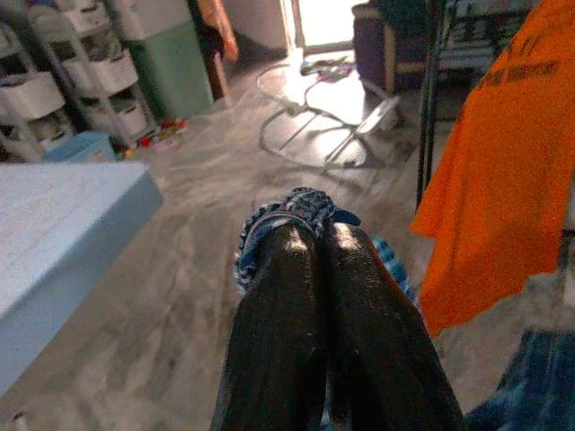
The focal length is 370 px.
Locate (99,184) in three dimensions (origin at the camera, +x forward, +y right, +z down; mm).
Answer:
(359, -190, -29)

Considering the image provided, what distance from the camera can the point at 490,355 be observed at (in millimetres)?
848

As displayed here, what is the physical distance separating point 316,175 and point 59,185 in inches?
47.76

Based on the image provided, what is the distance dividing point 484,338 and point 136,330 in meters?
0.93

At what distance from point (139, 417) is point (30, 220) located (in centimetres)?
72.2

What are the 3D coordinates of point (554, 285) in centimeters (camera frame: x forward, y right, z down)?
(95.9, 70.2, 19.2)

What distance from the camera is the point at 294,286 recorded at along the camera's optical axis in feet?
0.21

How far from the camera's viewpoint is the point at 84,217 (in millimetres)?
316

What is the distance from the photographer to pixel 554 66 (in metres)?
0.49

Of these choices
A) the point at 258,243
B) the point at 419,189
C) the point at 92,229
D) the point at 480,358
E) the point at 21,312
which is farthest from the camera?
the point at 419,189

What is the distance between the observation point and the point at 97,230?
1.029 ft

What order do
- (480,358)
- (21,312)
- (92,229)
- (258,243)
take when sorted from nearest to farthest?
(258,243), (21,312), (92,229), (480,358)

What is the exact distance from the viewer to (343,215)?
0.326 feet

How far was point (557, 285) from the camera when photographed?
960 millimetres

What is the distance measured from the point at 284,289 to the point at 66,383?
1148mm

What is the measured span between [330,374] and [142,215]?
0.34 m

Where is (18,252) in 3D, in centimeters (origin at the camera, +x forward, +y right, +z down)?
(27.8, -21.0, 3.0)

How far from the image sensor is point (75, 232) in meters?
0.30

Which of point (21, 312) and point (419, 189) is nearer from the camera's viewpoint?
point (21, 312)

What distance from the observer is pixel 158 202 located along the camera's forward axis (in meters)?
0.38

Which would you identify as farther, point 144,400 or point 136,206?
point 144,400

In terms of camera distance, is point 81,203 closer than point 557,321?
Yes
